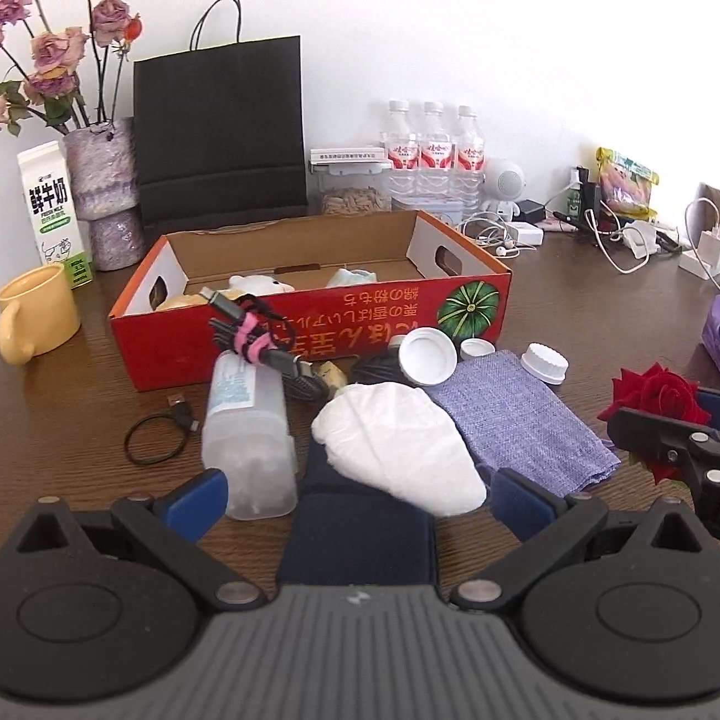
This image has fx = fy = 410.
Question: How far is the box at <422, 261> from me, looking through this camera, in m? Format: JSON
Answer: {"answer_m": 0.502}

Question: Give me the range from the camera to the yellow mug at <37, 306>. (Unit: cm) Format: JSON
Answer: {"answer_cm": 34.2}

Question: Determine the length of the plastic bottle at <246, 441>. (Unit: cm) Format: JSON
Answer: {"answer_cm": 8.7}

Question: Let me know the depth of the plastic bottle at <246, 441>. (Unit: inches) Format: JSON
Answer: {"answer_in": 7.6}

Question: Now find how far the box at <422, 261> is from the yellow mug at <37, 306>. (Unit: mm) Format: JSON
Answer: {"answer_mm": 459}

